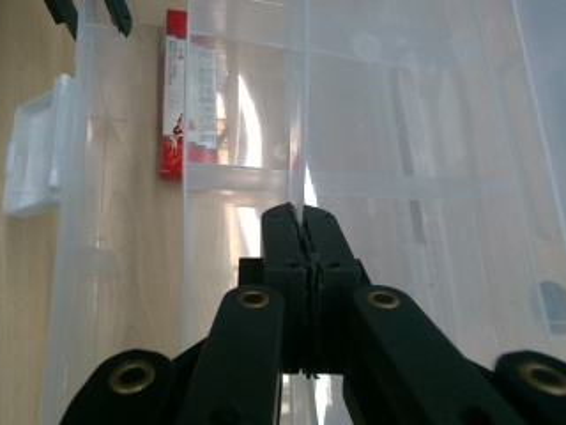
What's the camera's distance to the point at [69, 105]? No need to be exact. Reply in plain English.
It's 0.19 metres away.
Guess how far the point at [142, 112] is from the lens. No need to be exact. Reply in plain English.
0.30 metres.
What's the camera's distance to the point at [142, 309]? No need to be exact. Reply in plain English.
Its depth is about 0.26 metres.
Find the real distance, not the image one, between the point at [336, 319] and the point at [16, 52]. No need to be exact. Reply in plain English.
Straight line: 0.33 metres.
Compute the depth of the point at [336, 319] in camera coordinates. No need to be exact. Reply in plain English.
It's roughly 0.08 metres from the lens.
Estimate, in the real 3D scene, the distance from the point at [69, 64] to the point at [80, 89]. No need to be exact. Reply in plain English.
It's about 0.13 metres.
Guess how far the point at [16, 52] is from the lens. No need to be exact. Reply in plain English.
0.28 metres, roughly.
